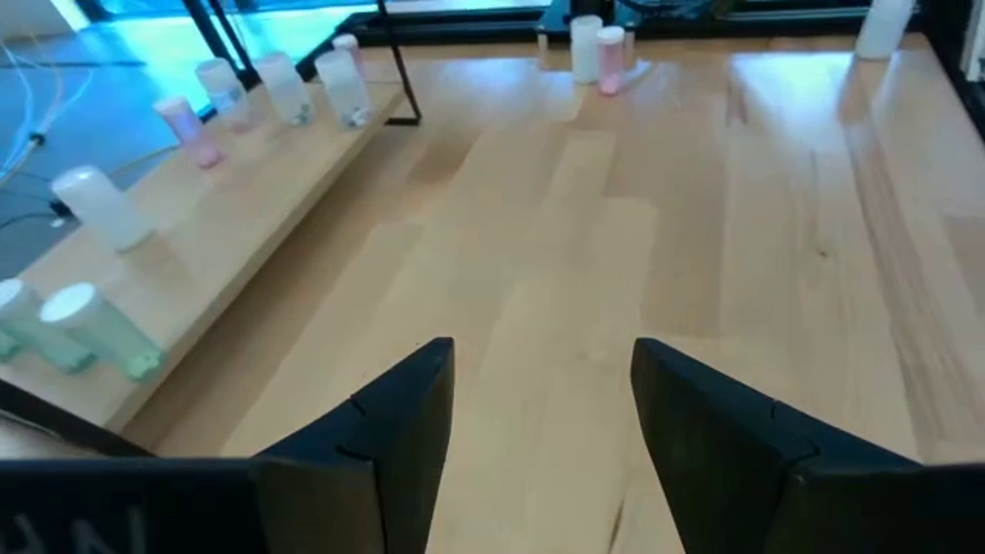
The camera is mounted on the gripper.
If someone blew on the cap @ <217, 76> from the side facing the middle of the photo, which way would it drift in the image, left or right?
left
If the camera pans right, will the cap @ <217, 76> drift toward the middle of the frame?
no
